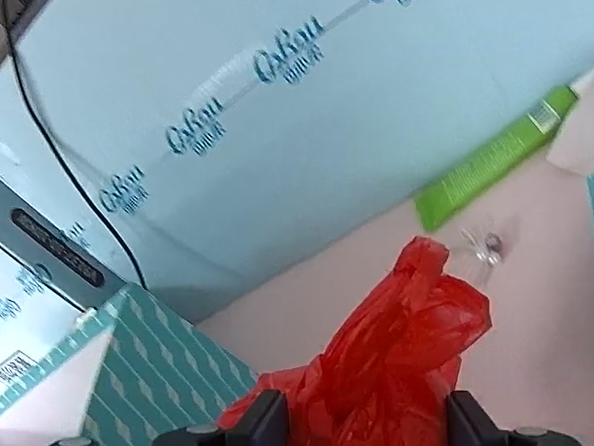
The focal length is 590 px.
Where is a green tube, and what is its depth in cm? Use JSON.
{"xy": [535, 129], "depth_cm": 35.0}
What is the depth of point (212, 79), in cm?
35.5
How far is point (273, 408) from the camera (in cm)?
12.2
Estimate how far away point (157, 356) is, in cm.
32.2
